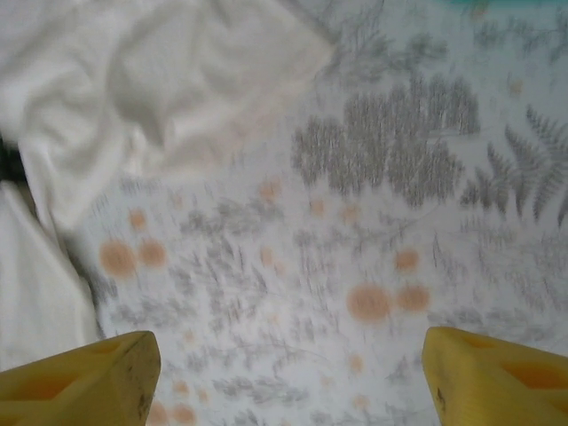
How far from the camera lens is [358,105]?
28.5cm

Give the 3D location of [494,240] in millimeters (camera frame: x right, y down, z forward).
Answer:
(178, 24, 294)

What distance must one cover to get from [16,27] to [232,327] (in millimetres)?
351

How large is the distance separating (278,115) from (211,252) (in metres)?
0.146

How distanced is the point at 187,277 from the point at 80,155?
0.160 metres

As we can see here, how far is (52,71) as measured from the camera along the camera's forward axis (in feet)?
1.054

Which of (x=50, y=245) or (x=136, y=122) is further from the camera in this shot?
(x=50, y=245)

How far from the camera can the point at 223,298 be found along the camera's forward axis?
1.154ft

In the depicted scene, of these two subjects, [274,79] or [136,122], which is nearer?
[274,79]

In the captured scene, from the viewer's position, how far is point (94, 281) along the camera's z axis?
1.224 feet

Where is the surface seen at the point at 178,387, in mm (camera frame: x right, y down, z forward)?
(-123, 198, 391)

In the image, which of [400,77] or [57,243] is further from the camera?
[57,243]

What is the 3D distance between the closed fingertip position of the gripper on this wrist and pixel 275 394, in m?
0.320

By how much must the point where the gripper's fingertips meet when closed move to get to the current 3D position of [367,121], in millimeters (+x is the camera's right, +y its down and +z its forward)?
(66, -112, 194)

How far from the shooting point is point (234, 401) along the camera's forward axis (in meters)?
0.382

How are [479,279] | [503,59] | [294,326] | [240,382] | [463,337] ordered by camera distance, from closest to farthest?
1. [463,337]
2. [503,59]
3. [479,279]
4. [294,326]
5. [240,382]

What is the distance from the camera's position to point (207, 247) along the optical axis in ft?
1.116

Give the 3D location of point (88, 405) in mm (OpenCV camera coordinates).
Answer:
(-36, 35, 63)

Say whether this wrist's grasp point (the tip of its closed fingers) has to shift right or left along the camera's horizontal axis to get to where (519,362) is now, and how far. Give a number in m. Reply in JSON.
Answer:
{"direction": "right", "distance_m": 0.047}

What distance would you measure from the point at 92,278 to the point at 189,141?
0.190 metres

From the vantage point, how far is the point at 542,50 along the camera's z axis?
10.00 inches

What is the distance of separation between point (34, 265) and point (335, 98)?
0.367 m

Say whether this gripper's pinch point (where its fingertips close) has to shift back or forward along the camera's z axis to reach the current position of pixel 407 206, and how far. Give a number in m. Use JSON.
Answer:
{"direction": "forward", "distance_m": 0.205}

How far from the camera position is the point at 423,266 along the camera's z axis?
309mm

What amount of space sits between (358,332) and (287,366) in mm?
85

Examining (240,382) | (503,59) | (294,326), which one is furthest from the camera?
(240,382)

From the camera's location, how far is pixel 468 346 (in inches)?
3.02
